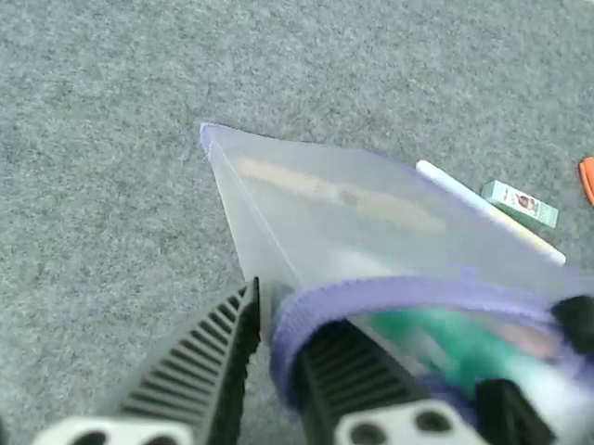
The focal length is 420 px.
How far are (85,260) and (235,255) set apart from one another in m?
0.09

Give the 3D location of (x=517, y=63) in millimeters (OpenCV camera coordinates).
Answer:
(194, -139, 367)

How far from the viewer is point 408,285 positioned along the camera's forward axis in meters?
0.11

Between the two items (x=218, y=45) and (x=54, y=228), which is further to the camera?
(x=218, y=45)

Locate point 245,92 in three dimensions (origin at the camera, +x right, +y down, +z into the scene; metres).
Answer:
(-0.036, -0.093, 0.299)

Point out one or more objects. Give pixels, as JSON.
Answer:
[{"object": "pouch", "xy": [353, 213]}]

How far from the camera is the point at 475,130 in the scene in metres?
0.34

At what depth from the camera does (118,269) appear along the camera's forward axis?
0.845ft

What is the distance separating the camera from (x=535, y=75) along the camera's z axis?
0.37m

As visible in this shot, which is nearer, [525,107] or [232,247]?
[232,247]

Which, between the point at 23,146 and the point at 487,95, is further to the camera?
the point at 487,95

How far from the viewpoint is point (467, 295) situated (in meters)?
0.11

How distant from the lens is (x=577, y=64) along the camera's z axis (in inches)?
15.20

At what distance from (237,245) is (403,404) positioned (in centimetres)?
20.5

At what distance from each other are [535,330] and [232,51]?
0.872ft

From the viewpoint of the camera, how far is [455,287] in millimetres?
110

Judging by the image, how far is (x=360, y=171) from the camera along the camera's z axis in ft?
0.91

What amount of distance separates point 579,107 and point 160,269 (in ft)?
1.25
